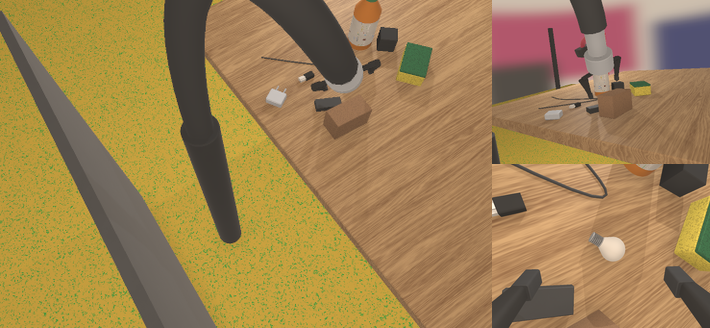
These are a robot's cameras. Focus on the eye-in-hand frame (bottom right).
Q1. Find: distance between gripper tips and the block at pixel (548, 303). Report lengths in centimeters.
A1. 6.1 cm away.

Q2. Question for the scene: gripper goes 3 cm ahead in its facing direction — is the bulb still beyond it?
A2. Yes.

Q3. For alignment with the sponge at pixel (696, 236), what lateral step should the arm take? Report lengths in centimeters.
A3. 12.1 cm right to line up with the sponge at pixel (696, 236).

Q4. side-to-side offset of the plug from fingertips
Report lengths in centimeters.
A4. 8.3 cm left, roughly.

